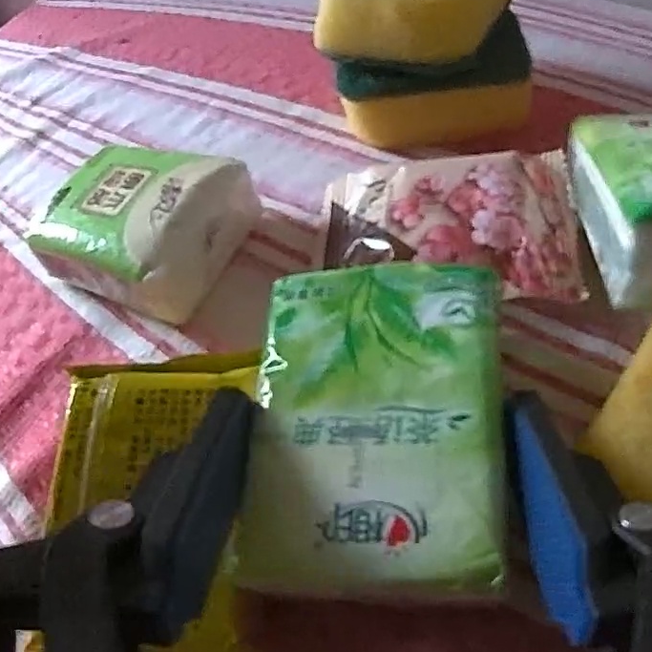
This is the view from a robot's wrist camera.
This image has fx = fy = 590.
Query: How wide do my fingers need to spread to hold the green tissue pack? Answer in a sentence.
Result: I'd put it at 45 millimeters.
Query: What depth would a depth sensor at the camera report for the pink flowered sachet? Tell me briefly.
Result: Depth: 140 millimeters.
